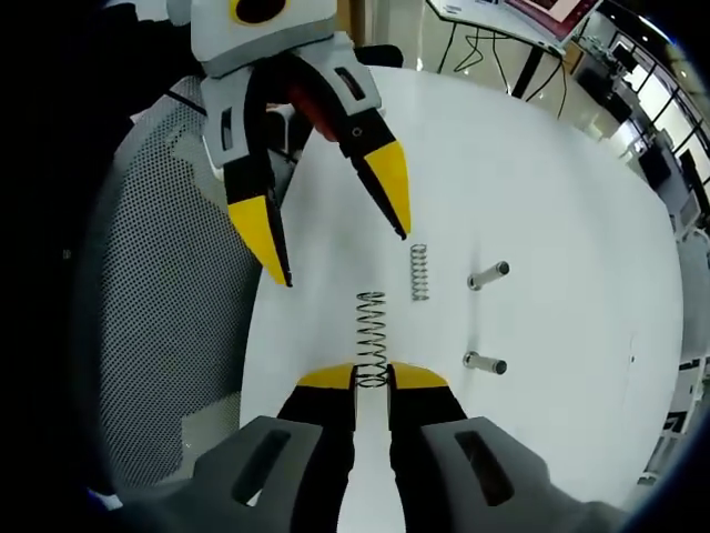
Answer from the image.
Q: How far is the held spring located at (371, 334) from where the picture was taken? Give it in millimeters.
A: 206
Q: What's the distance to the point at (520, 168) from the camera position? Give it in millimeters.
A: 260
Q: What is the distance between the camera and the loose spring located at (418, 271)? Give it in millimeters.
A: 221
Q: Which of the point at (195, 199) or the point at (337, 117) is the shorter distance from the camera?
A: point at (337, 117)
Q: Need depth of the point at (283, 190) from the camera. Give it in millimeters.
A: 259
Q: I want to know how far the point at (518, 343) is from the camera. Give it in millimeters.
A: 197
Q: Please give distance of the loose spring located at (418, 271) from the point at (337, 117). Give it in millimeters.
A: 160
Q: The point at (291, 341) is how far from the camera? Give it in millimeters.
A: 206
